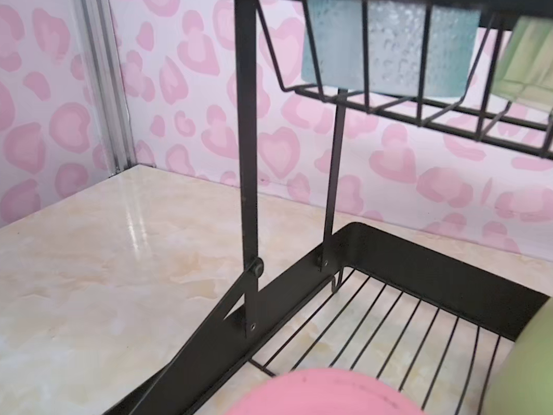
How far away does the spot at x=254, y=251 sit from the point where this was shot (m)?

0.210m

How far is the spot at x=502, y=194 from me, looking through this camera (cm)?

44.3cm

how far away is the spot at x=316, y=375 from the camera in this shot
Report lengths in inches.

3.0in

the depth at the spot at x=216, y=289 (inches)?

14.0in

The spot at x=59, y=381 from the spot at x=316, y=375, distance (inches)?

10.5in

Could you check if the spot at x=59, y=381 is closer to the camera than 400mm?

yes

